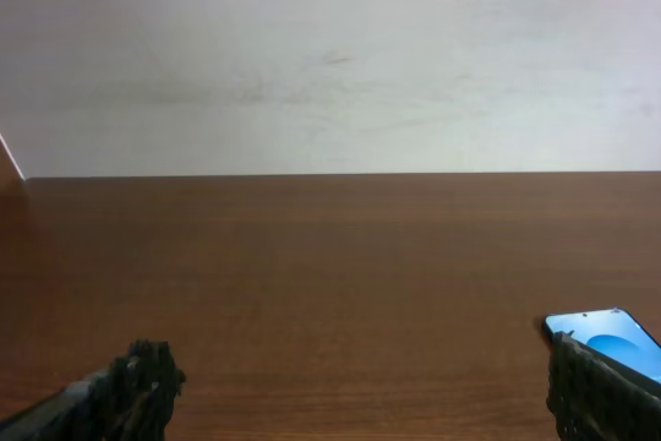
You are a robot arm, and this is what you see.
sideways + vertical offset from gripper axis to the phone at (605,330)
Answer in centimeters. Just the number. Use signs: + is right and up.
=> [19.5, -14.9]
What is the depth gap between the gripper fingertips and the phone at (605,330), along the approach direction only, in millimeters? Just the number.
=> 179
